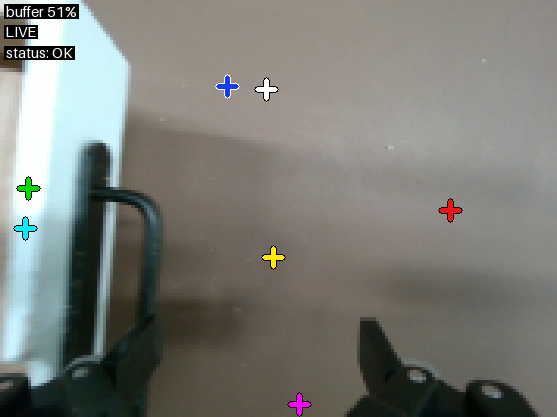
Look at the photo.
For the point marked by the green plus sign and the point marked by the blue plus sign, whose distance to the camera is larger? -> Of the point marked by the green plus sign and the point marked by the blue plus sign, the more remote from the camera is the point marked by the blue plus sign.
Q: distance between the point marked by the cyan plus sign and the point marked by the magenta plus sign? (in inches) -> The point marked by the cyan plus sign and the point marked by the magenta plus sign sit about 12 inches from each other.
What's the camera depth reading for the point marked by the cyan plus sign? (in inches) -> In camera coordinates, the point marked by the cyan plus sign has a depth of 5 inches.
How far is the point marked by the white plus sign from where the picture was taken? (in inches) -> The point marked by the white plus sign appears at a camera distance of 13 inches.
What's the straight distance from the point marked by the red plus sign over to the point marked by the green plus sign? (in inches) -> A straight line from the point marked by the red plus sign to the point marked by the green plus sign would be 14 inches long.
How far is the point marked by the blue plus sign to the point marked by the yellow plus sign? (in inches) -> From the point marked by the blue plus sign to the point marked by the yellow plus sign it is 7 inches.
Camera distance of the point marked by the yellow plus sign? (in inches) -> Relative to the camera, the point marked by the yellow plus sign sits at a depth of 13 inches.
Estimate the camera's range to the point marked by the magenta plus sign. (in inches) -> The camera sees the point marked by the magenta plus sign at a depth of 13 inches.
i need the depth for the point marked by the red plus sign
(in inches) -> The distance between the lens and the point marked by the red plus sign is 14 inches.
